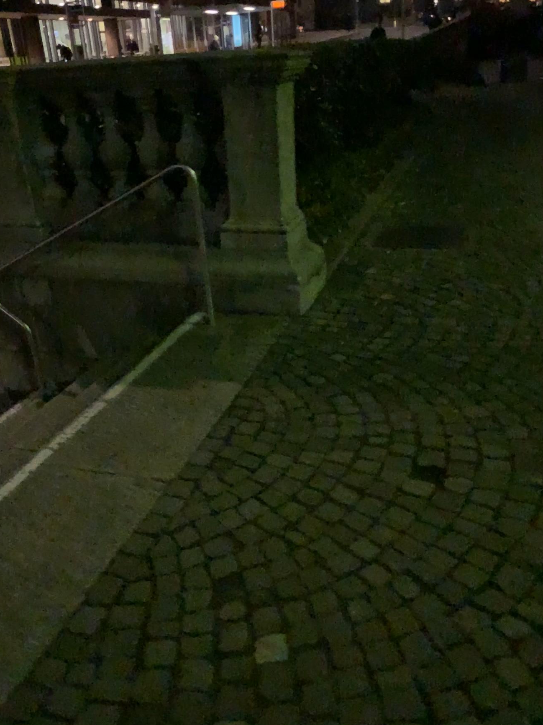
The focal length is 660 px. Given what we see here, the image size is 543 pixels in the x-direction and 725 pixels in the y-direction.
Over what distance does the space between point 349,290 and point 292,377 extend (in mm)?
1271

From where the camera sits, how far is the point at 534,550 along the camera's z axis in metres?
2.03

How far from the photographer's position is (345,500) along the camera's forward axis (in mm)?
2338

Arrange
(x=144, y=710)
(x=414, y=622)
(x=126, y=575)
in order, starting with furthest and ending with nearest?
(x=126, y=575), (x=414, y=622), (x=144, y=710)

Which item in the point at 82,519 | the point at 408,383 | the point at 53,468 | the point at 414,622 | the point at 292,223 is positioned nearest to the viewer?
the point at 414,622

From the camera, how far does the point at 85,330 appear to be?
176 inches

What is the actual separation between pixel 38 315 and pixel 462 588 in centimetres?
352

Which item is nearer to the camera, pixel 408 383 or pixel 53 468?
pixel 53 468

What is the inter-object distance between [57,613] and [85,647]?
18 cm

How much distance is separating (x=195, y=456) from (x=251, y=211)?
180 centimetres

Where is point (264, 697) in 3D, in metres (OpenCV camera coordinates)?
(-0.02, 0.83, 1.65)

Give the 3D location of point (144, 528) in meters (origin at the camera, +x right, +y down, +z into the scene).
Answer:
(-0.43, 0.56, 2.25)

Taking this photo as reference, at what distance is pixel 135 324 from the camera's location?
4.31m

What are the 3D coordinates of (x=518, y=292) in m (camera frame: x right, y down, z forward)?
(1.48, -0.42, 3.99)

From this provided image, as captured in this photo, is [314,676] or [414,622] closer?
[314,676]

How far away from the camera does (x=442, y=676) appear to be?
5.42 feet

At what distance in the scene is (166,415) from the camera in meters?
2.95

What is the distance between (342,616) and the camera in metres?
1.86

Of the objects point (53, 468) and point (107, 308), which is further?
point (107, 308)

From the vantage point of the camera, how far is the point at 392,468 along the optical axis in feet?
8.15

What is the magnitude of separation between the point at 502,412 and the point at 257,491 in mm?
1104

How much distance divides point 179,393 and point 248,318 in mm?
952

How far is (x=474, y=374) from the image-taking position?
3105 mm
